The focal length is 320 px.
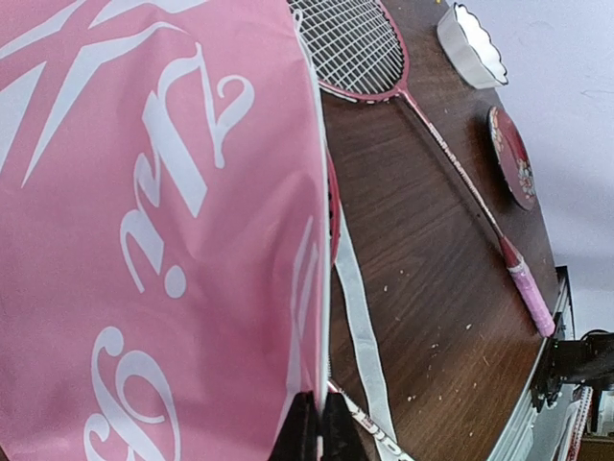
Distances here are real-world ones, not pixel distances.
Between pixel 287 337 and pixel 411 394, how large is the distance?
13.9cm

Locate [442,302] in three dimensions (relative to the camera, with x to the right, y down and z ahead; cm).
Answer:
(10.9, 5.3, 26.0)

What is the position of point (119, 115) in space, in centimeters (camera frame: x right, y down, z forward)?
(-9.6, -6.1, 13.1)

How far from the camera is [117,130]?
0.427 ft

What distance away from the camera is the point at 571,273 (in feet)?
1.75

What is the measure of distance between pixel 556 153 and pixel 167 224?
63.5cm

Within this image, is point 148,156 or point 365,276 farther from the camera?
point 365,276

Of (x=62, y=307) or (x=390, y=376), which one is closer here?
(x=62, y=307)

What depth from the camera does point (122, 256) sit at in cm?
12.9

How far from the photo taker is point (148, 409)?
0.12 metres

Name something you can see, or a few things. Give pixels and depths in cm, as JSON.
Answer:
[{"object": "red patterned dish", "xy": [513, 154], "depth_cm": 42.3}]

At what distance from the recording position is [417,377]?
0.23 meters

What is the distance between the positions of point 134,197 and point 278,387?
11.4 centimetres

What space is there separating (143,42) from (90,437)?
7.80 inches

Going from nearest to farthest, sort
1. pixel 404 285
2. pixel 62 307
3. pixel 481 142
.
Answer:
pixel 62 307
pixel 404 285
pixel 481 142

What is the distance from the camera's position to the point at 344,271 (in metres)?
0.20

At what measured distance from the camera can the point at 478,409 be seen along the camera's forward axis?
0.913 feet

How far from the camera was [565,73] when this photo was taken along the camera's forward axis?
0.40 meters
